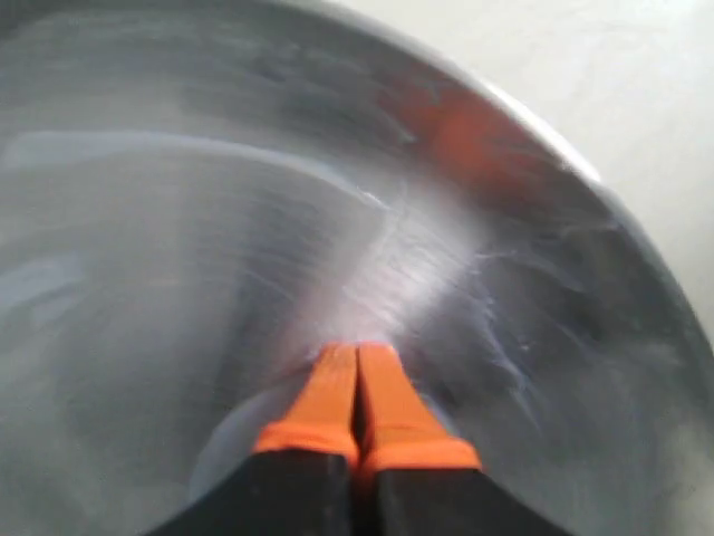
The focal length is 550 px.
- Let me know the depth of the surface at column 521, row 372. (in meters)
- 0.13 m
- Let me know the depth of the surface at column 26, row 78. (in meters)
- 0.10 m
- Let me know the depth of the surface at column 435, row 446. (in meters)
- 0.08 m
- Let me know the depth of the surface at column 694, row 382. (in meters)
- 0.13 m
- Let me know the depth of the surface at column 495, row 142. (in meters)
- 0.12 m
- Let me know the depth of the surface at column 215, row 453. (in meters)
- 0.12 m
